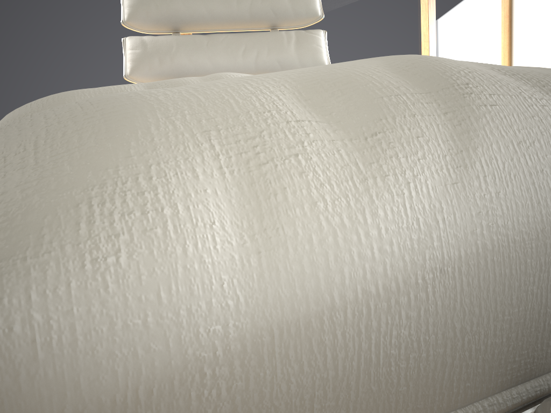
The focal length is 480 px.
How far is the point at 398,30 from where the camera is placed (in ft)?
10.6

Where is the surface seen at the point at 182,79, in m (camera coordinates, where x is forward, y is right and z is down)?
(0.27, -0.05, -0.06)

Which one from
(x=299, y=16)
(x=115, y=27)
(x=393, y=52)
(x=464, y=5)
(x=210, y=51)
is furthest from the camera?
(x=464, y=5)

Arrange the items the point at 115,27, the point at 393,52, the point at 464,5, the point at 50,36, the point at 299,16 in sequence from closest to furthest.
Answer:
the point at 299,16 < the point at 50,36 < the point at 115,27 < the point at 393,52 < the point at 464,5

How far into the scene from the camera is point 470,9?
11.9ft

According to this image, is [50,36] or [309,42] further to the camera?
[50,36]

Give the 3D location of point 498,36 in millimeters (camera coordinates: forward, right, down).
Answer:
(3838, 1795, -1251)

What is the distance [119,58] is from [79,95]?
218cm

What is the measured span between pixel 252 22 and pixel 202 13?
14cm

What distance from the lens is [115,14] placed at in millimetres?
2220

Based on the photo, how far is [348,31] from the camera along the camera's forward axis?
299cm

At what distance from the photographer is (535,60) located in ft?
12.8

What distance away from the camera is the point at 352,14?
299cm

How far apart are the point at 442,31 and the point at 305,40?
2.55 m

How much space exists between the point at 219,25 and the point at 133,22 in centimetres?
23

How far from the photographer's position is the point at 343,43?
2.97 m

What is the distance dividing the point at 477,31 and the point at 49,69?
3.09 metres

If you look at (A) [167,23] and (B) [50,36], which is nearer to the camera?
(A) [167,23]

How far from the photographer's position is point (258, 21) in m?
1.36

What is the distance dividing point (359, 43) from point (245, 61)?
77.0 inches

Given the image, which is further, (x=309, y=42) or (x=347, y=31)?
(x=347, y=31)

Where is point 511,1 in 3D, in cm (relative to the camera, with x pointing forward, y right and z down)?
(386, 191, -154)

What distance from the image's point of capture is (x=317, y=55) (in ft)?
4.31
